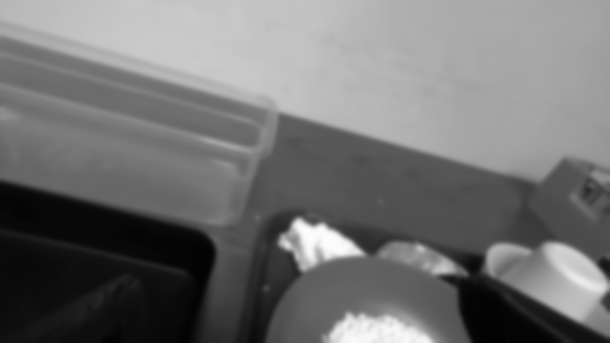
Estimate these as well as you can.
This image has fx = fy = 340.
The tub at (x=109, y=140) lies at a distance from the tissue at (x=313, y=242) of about 198 mm.
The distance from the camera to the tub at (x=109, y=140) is 280 mm.
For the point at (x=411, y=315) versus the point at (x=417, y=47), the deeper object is the point at (x=417, y=47).
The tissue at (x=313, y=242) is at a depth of 320 mm.
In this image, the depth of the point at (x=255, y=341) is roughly 249 mm.
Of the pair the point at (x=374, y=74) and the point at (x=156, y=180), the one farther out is the point at (x=374, y=74).
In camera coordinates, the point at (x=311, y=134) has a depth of 576 mm.
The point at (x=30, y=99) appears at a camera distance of 254 mm.
